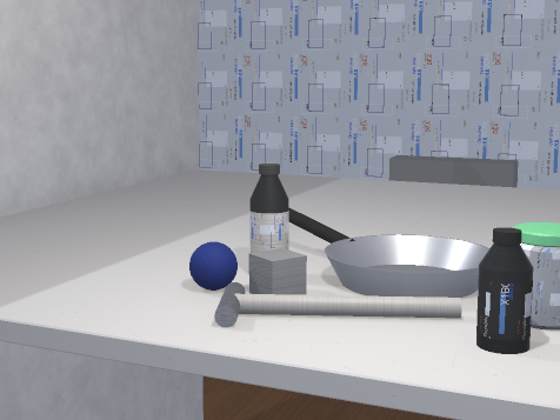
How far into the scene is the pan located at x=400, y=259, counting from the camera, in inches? 51.3
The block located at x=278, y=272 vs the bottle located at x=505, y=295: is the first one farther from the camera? yes
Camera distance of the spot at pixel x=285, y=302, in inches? 40.9
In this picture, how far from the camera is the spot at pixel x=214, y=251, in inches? 44.9
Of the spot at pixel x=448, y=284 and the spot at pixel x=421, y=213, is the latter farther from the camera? yes
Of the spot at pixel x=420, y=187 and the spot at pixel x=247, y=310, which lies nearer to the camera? spot at pixel x=247, y=310
